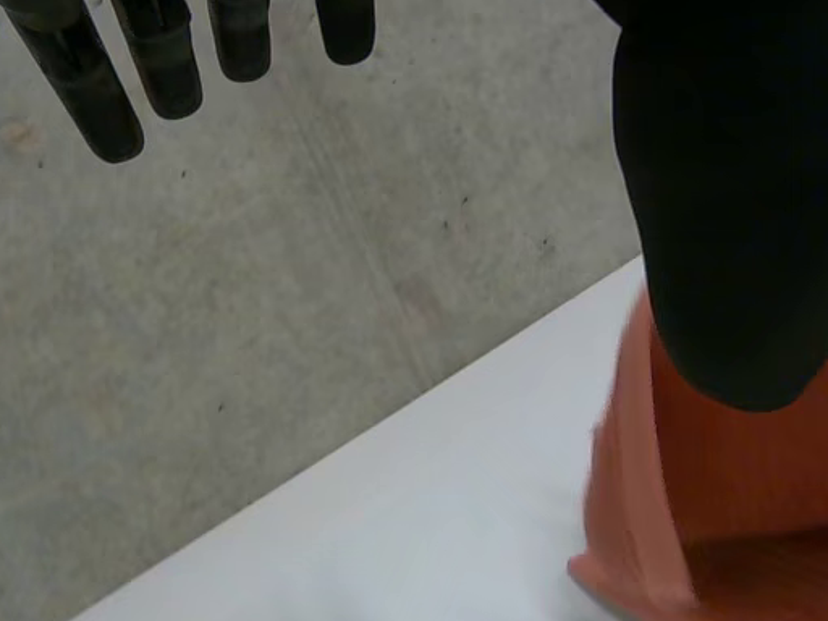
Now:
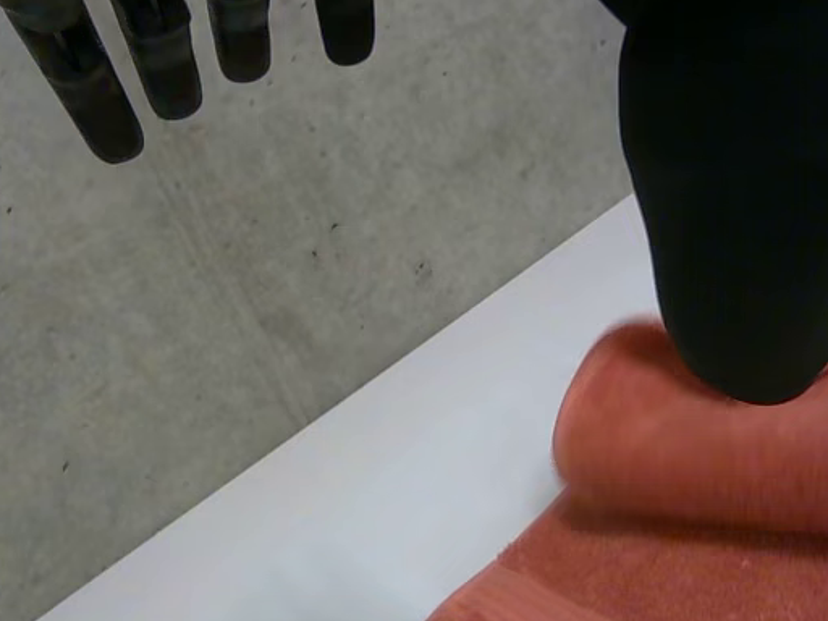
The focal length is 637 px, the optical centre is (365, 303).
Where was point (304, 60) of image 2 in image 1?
[443, 42]
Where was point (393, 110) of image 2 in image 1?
[524, 91]
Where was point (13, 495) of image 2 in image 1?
[177, 429]
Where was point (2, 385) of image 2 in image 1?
[172, 330]
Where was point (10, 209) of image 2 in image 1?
[184, 174]
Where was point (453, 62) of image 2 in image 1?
[583, 44]
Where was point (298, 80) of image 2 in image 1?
[437, 60]
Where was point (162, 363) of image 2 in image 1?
[306, 320]
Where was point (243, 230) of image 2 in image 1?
[382, 200]
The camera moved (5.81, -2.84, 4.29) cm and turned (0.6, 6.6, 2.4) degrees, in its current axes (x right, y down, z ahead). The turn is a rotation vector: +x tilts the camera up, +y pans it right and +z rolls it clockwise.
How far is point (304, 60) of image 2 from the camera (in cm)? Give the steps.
In image 1: (443, 42)
Lens distortion: small
Corrected for the turn = (443, 42) rotated by (-0.6, -6.6, -2.4) degrees = (358, 50)
Parallax in x = 358 − 304 = 54 px
Pixels from centre = 358 − 365 = -7 px
Depth = (focal length × move right − pixels from centre × move ahead) ÷ parallax = (637 × 5.81 − (-7) × 4.29) ÷ 54 = (3700.97 − (-30.03)) ÷ 54 = 3731 ÷ 54 = 69.1 cm
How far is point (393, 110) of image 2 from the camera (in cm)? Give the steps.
In image 1: (524, 91)
Lens distortion: small
Corrected for the turn = (524, 91) rotated by (-0.6, -6.6, -2.4) degrees = (439, 98)
Parallax in x = 439 − 393 = 46 px
Pixels from centre = 439 − 365 = 74 px
Depth = (focal length × move right − pixels from centre × move ahead) ÷ parallax = (637 × 5.81 − 74 × 4.29) ÷ 46 = (3700.97 − 317.46) ÷ 46 = 3383.51 ÷ 46 = 73.6 cm
